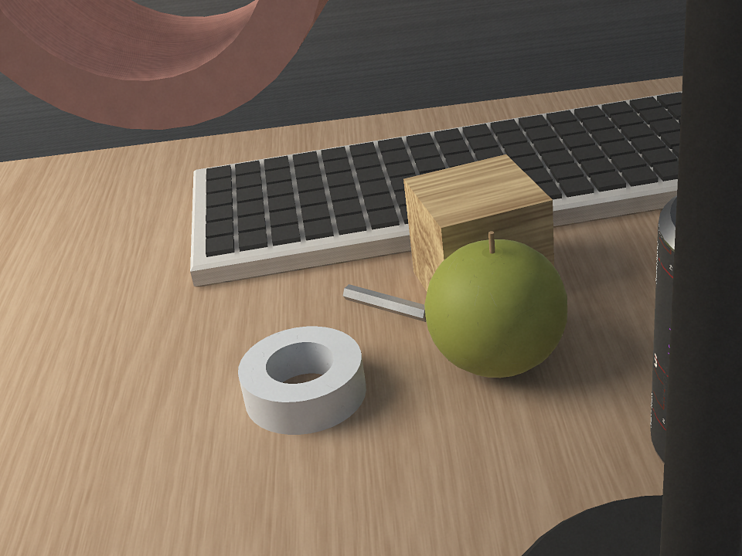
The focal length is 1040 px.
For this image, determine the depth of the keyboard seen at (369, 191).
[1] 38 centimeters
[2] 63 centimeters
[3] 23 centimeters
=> 2
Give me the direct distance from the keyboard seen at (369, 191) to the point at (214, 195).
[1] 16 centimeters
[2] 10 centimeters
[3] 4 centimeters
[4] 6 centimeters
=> 2
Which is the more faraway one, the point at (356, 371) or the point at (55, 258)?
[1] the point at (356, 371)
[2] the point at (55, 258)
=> 2
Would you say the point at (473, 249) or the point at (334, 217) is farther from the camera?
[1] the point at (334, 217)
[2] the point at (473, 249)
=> 1
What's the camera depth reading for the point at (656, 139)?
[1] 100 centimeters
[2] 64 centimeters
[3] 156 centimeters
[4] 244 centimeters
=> 2
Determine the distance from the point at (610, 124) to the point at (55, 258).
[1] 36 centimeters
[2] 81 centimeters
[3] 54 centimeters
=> 1
